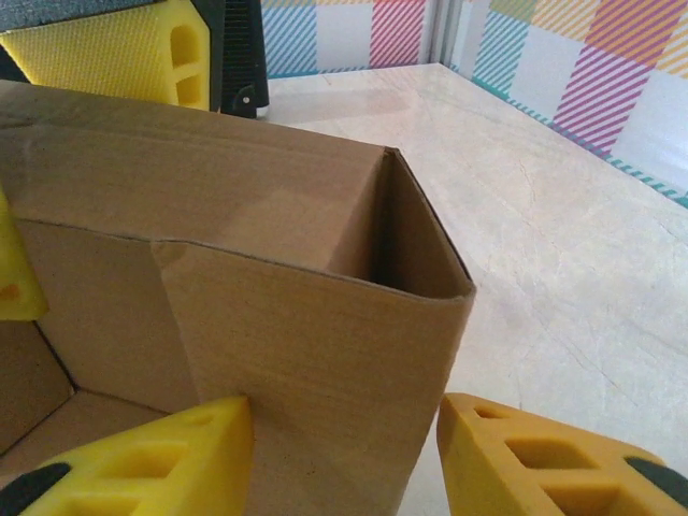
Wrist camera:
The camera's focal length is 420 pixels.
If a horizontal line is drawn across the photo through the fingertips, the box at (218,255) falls above it.
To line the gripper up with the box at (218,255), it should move 0.8 inches to the left and 1.7 inches up.
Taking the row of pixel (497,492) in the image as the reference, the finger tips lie above it.
